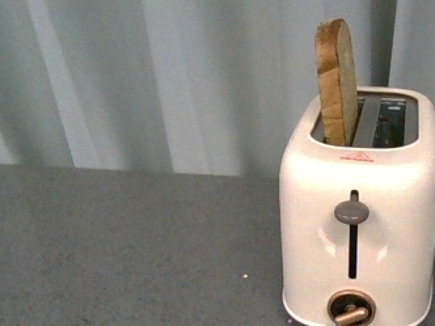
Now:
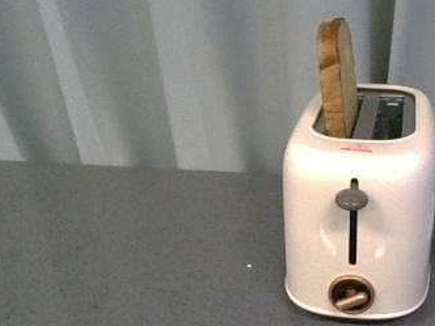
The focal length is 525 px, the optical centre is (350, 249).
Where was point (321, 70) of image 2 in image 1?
[320, 74]
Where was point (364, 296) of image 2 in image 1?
[365, 311]
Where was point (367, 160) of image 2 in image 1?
[368, 170]
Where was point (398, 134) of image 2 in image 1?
[401, 141]
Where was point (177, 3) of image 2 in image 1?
[171, 2]
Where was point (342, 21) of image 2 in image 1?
[342, 22]
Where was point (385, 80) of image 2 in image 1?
[387, 82]
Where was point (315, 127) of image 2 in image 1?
[313, 134]
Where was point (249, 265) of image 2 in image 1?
[245, 275]
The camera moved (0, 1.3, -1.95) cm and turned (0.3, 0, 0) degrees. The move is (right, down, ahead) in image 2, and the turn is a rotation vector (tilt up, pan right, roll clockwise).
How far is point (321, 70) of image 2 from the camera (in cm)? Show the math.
Same point in image 1: (320, 74)
Lens distortion: small
Corrected for the turn = (320, 74) rotated by (-0.3, 0, 0) degrees = (320, 77)
Parallax in y = 77 - 70 = 7 px, too small to triangulate
Depth by eye ~ 43.2 cm
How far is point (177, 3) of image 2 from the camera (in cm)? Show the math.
Same point in image 1: (171, 2)
Lens distortion: small
Corrected for the turn = (171, 2) rotated by (-0.3, 0, 0) degrees = (171, 5)
Parallax in x = 171 - 177 = -6 px, too small to triangulate
Depth by eye ~ 62.8 cm
